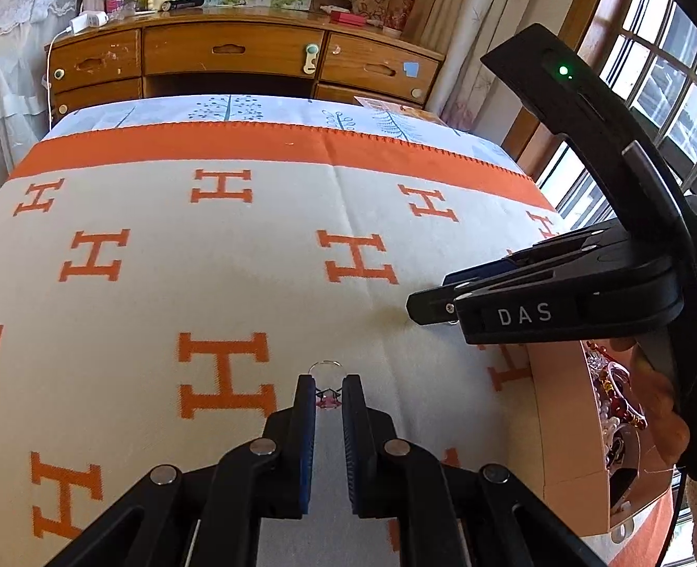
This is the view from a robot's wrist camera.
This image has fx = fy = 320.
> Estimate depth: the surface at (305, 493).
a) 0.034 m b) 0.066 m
b)
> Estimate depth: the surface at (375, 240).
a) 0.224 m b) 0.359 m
a)
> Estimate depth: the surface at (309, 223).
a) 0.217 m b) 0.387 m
a)
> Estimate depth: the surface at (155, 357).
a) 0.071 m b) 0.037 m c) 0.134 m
c)
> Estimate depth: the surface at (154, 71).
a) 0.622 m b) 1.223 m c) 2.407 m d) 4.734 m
a)
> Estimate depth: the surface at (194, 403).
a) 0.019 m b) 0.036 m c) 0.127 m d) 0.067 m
c)
